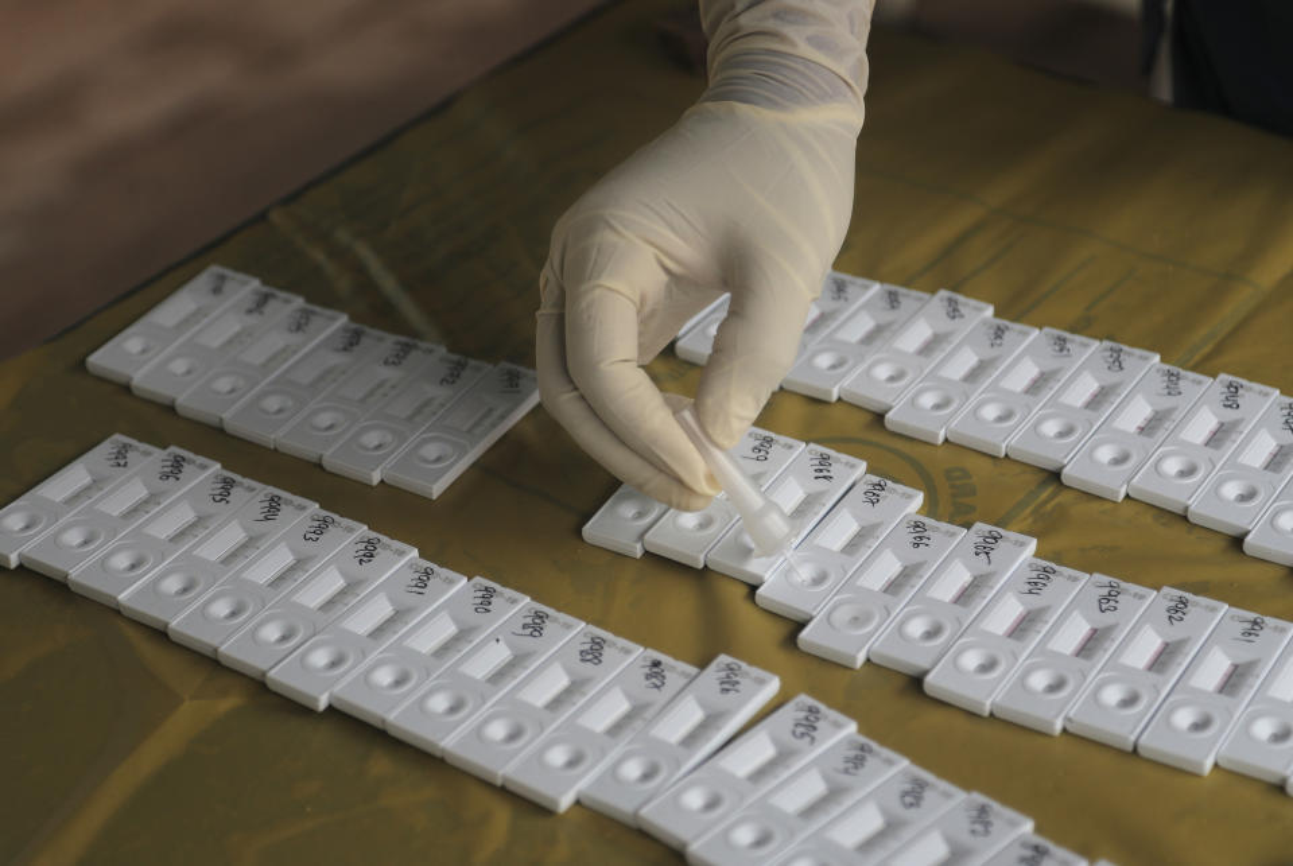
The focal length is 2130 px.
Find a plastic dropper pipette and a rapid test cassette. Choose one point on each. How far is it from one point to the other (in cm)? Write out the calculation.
Plastic dropper pipette: at (741, 492), depth ≈ 58.3 cm
Rapid test cassette: at (742, 771), depth ≈ 53.7 cm
Gap across the image ≈ 6.9 cm
Depth gap = 58.3 - 53.7 = 4.6 cm
Straight-line distance = sqrt(gap across the image^2 + depth gap^2) = sqrt(6.9^2 + 4.6^2) = 8.3 cm
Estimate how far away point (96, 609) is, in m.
0.604
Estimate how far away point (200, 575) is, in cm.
60.3
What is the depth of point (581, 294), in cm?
59.6
